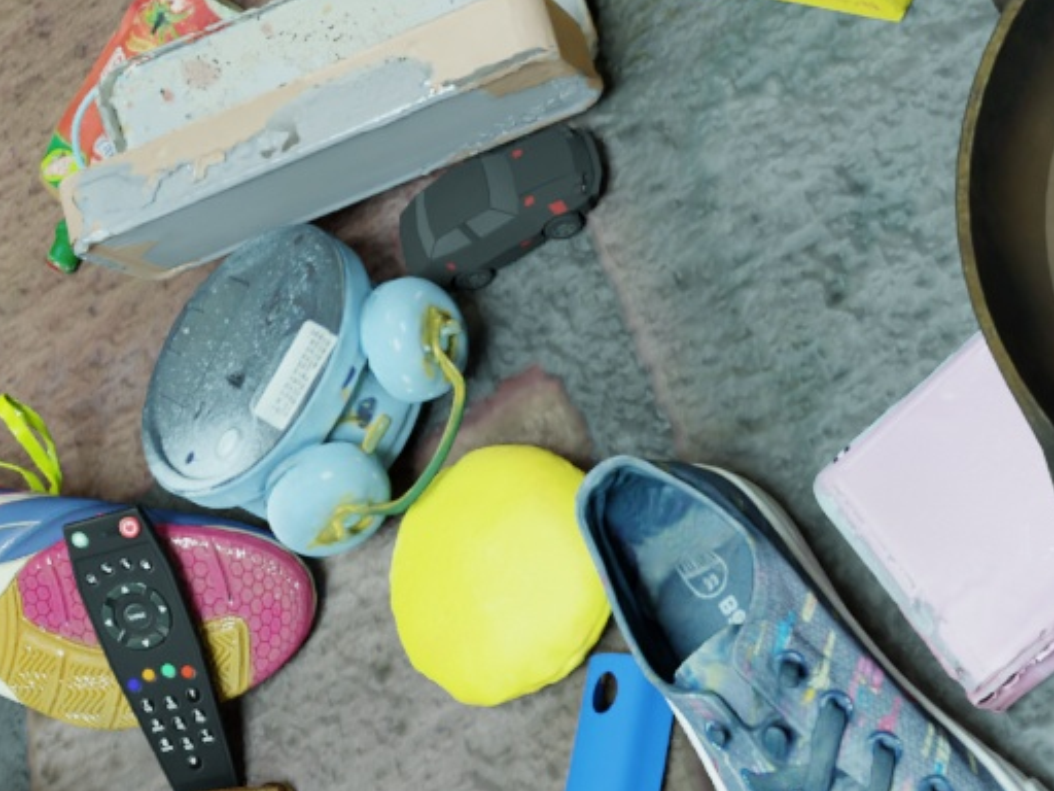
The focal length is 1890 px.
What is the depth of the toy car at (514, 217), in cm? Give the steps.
Opposite edges: (403, 260), (602, 149)
Actual span ≈ 9.0 cm
Span in pixels = √((602 − 403)² + (260 − 149)²) = 228 px
Depth = focal length × actual span ÷ span in pixels = 1890 × 9.0 ÷ 228 = 74.6 cm
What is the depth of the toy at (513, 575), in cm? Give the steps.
Opposite edges: (499, 444), (499, 705)
Actual span ≈ 9.3 cm
Span in pixels = 705 − 444 = 261 px
Depth = focal length × actual span ÷ span in pixels = 1890 × 9.3 ÷ 261 = 67.3 cm
